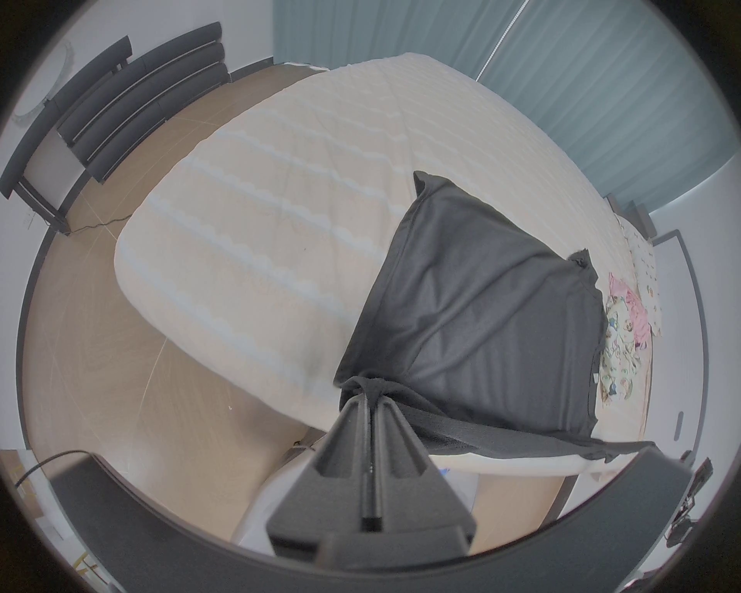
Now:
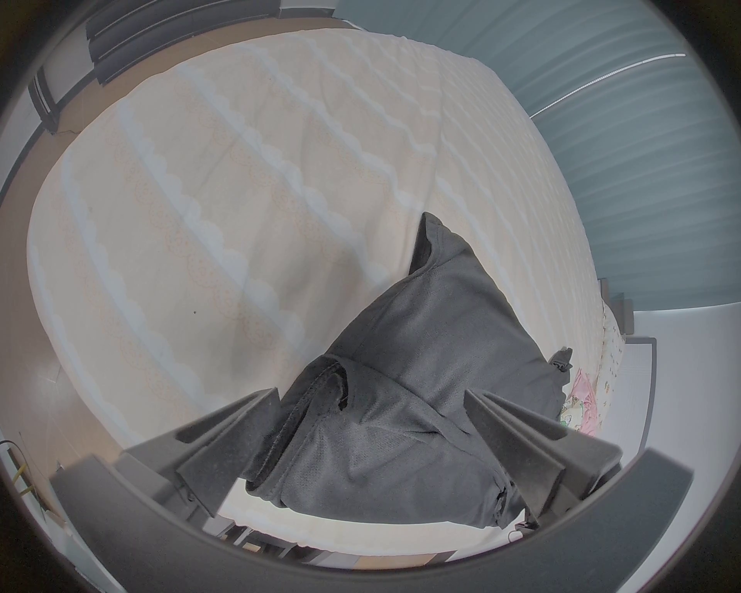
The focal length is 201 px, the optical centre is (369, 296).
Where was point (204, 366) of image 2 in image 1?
[316, 276]
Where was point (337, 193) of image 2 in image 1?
[360, 176]
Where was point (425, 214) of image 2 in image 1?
[415, 172]
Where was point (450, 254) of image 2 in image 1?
[437, 185]
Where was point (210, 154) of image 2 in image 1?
[280, 173]
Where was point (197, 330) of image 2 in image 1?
[307, 257]
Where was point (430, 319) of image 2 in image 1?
[441, 224]
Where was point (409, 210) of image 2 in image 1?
[404, 173]
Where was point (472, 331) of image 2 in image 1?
[475, 229]
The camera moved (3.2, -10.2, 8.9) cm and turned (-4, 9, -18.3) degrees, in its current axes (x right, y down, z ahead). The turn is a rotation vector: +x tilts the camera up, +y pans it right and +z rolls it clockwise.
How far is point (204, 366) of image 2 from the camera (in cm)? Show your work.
Same point in image 1: (316, 276)
Lens distortion: too large to triangulate
Depth ≈ 10.4 cm
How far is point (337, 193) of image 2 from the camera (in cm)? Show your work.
Same point in image 1: (360, 176)
Lens distortion: too large to triangulate
Depth ≈ 15.3 cm
